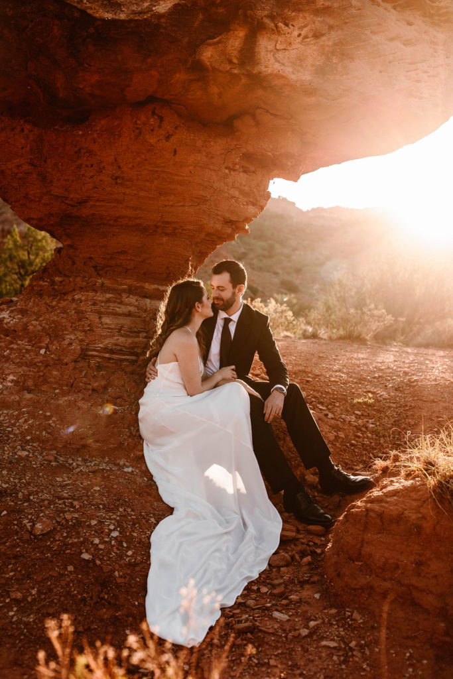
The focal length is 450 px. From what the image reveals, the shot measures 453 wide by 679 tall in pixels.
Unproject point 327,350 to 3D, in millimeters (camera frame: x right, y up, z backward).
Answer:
(1706, -184, -7539)

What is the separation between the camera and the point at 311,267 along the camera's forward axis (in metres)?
30.6

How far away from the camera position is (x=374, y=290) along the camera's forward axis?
13.7 metres

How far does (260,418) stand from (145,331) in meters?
1.89

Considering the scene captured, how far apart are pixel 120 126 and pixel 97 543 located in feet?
13.9

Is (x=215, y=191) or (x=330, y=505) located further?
(x=215, y=191)

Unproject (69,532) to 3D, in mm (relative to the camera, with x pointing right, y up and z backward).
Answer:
(-1045, -1281, -2982)

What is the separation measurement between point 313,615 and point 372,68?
505 cm

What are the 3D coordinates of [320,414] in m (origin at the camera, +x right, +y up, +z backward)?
(1.03, -0.82, -4.91)

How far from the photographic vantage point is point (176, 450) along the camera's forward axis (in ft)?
11.5

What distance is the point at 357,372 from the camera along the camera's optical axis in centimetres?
623

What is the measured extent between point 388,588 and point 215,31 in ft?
15.7

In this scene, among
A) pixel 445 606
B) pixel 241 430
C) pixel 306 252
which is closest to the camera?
pixel 445 606

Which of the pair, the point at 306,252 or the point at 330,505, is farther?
the point at 306,252

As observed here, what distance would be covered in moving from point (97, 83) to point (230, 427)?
12.3 feet

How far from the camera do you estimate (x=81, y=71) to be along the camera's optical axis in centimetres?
445

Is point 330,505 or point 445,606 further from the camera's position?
point 330,505

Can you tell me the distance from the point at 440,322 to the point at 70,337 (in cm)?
890

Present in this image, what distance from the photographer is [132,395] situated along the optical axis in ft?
15.1

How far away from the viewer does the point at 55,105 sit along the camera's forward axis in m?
4.96

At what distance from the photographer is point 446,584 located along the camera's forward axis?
241 centimetres

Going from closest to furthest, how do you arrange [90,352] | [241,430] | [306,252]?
1. [241,430]
2. [90,352]
3. [306,252]

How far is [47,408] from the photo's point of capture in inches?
166
